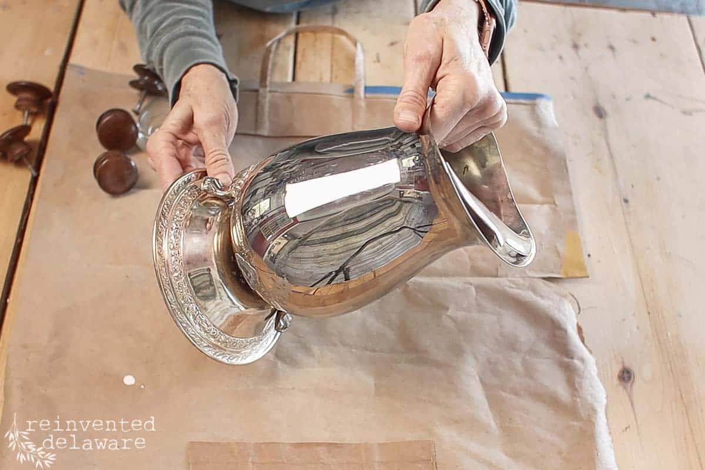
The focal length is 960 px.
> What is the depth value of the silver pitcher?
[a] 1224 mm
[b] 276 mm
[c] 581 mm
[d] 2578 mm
c
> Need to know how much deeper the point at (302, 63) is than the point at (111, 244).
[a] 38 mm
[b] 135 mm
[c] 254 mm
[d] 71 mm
b
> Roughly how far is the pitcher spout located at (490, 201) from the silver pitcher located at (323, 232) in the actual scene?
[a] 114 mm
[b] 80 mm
a
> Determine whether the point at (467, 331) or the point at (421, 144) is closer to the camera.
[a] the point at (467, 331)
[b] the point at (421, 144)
b
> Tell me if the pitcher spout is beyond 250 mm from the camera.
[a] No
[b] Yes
b
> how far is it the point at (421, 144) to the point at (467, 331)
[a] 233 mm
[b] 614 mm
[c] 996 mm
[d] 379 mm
a
